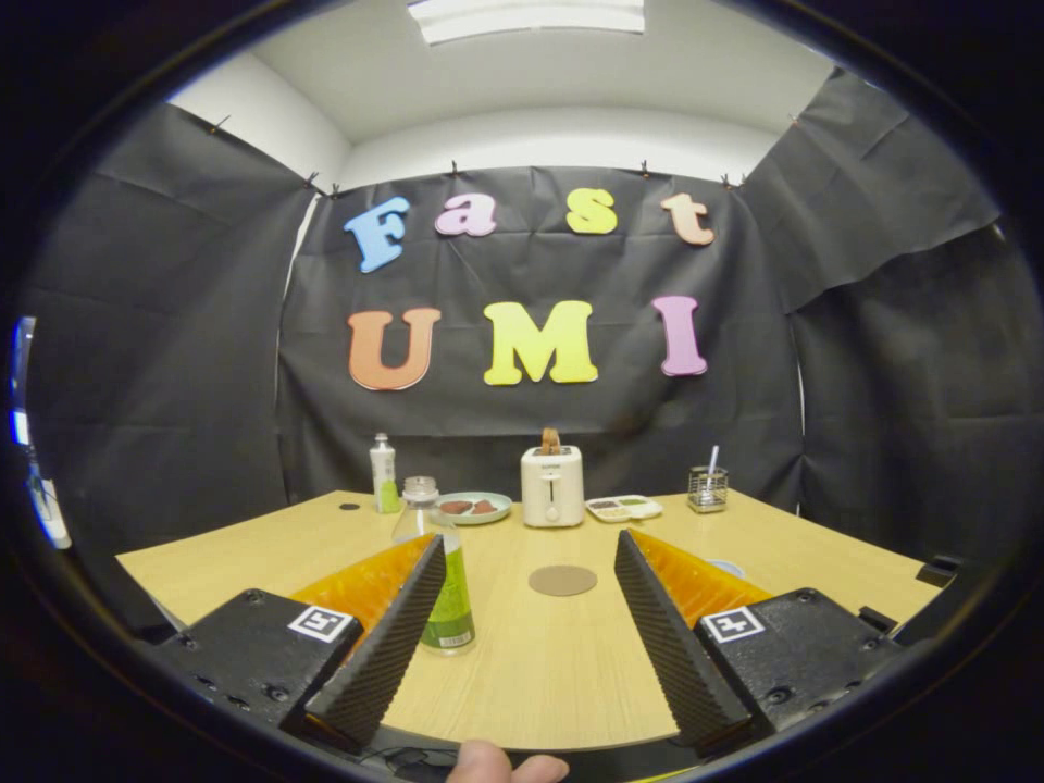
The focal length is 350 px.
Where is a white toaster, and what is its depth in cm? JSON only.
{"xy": [552, 486], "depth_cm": 64.2}
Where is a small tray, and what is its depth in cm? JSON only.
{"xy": [624, 508], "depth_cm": 69.7}
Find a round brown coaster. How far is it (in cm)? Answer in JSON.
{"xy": [562, 580], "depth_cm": 41.4}
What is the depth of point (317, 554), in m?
0.430
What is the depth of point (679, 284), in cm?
104.0
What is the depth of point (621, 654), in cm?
23.4
